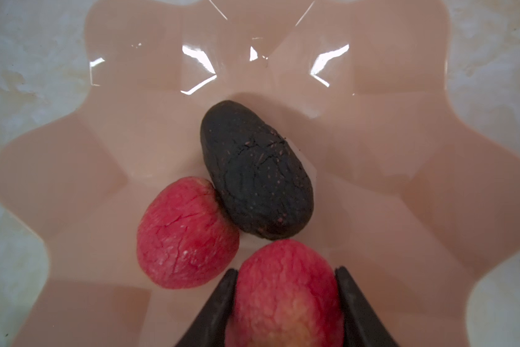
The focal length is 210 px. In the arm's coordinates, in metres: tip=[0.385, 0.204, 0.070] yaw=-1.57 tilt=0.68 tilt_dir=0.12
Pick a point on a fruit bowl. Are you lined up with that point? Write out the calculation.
Fruit bowl: pixel (429, 202)
Where the gripper would land if it went straight down: (281, 280)
Error right in the image ≈ 0.079 m
Error up in the image ≈ 0.032 m
Image right, in the arm's axes = (cos(yaw), sin(yaw)) = (cos(-1.57), sin(-1.57)) = (0.001, -1.000)
Image up, in the arm's axes = (-sin(yaw), cos(yaw)) = (1.000, 0.001)
Move = error right × image right + error up × image up = 0.079 × (0.001, -1.000) + 0.032 × (1.000, 0.001) = (0.032, -0.079) m
Goal = tip + move = (0.385, 0.204) + (0.032, -0.079) = (0.417, 0.125) m
Length of the move = √(0.032² + (-0.079)²) = 0.085 m
Lined up (within 0.02 m)? 0.085 ≥ 0.02, so no
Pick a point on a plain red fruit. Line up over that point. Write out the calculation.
Plain red fruit: pixel (187, 235)
Where the gripper would land if it went straight down: (281, 280)
Error right in the image ≈ -0.046 m
Error up in the image ≈ 0.018 m
Image right, in the arm's axes = (cos(yaw), sin(yaw)) = (cos(-1.57), sin(-1.57)) = (0.001, -1.000)
Image up, in the arm's axes = (-sin(yaw), cos(yaw)) = (1.000, 0.001)
Move = error right × image right + error up × image up = -0.046 × (0.001, -1.000) + 0.018 × (1.000, 0.001) = (0.018, 0.046) m
Goal = tip + move = (0.385, 0.204) + (0.018, 0.046) = (0.403, 0.250) m
Length of the move = √(0.018² + 0.046²) = 0.049 m
Lined up already (within 0.02 m)? 0.049 ≥ 0.02, so no
